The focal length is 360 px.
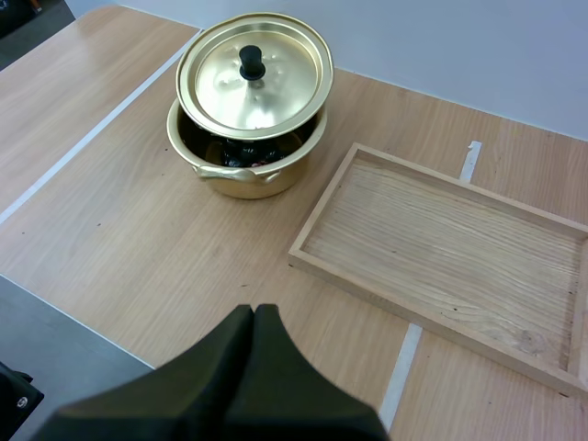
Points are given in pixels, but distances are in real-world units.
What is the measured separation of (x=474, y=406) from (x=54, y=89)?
639mm

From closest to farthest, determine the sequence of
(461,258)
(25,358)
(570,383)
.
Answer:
1. (570,383)
2. (461,258)
3. (25,358)

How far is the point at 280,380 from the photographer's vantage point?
0.067 metres

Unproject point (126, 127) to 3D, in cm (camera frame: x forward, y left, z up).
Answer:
(46.6, 22.4, 12.6)

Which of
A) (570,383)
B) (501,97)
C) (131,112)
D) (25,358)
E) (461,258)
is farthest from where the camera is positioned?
(25,358)

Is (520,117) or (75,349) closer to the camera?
(520,117)

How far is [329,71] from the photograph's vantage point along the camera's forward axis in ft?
1.178

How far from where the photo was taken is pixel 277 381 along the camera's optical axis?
0.220 ft

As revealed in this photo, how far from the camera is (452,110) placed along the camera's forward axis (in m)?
0.467

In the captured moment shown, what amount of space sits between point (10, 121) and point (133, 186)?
225 millimetres

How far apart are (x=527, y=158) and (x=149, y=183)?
449 mm

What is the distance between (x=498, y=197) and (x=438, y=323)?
6.15 inches

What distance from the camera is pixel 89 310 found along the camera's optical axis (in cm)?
33.7

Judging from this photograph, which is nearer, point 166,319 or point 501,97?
point 166,319

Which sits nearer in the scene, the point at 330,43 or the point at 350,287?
the point at 350,287

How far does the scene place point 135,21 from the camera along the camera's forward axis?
595 millimetres

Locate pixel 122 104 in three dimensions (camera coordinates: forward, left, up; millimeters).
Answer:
(490, 240, 164)

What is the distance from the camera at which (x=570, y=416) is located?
0.928ft

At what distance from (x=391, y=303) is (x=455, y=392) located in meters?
0.087

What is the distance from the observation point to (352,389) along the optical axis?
29.6 cm

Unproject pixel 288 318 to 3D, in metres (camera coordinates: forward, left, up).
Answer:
(0.330, 0.007, -0.088)

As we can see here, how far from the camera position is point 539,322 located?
1.033 feet

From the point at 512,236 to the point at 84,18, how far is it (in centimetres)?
72.9
